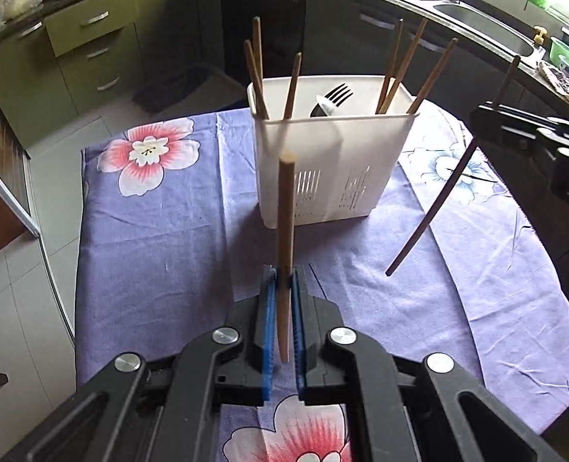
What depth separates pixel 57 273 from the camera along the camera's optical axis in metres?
1.031

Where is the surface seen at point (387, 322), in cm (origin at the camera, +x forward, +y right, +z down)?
(29.8, 10.5, 9.5)

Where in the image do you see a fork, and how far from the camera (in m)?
(337, 93), 0.262 m

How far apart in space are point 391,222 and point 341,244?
7.3 cm

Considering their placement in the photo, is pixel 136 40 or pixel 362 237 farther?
pixel 136 40

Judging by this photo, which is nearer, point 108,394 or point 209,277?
point 108,394

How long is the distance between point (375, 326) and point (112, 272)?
290mm

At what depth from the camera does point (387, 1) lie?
686mm

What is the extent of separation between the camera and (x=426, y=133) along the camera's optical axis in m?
0.462

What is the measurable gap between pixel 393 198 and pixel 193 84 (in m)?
1.724

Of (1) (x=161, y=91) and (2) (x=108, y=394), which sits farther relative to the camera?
(1) (x=161, y=91)

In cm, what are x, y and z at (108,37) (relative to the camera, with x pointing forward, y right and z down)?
(120.2, -93.3, -99.1)

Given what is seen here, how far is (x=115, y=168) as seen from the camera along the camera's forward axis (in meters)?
0.397

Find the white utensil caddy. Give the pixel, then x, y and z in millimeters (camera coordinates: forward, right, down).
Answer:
[335,151], at (257, 43, -67)

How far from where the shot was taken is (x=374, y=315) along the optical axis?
0.992ft

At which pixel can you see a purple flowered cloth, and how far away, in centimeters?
(163, 252), 33.1 centimeters

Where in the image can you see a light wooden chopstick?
[286, 212]

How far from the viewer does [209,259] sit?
1.081 feet

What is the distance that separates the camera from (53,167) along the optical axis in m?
1.333

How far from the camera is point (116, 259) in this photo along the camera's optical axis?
1.058 feet

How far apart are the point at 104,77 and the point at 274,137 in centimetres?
170.6
